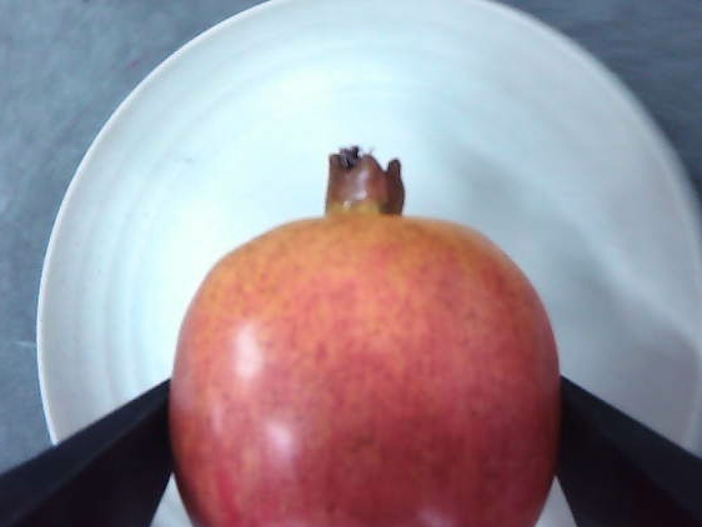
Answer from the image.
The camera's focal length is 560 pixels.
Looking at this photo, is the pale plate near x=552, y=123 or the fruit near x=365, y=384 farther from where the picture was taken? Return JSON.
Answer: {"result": "pale plate"}
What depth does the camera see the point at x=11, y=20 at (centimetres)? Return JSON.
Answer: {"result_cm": 24.7}
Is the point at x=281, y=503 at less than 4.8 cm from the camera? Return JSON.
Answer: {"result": false}
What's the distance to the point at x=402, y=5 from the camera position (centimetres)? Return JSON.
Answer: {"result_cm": 18.0}
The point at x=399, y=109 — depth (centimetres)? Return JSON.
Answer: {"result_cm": 19.3}
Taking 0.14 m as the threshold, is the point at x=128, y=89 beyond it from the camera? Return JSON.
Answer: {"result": true}
